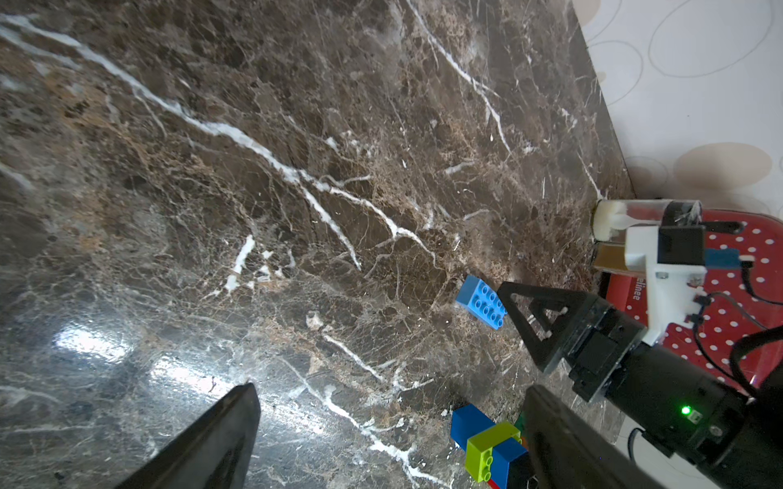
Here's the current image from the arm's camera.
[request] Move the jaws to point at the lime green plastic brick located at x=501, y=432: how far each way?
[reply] 125 millimetres to the right, then 219 millimetres down
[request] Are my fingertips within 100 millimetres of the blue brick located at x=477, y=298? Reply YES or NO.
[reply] NO
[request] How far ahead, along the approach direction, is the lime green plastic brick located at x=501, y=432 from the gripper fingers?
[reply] about 118 millimetres
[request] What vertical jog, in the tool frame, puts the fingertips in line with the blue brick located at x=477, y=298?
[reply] 96 millimetres down
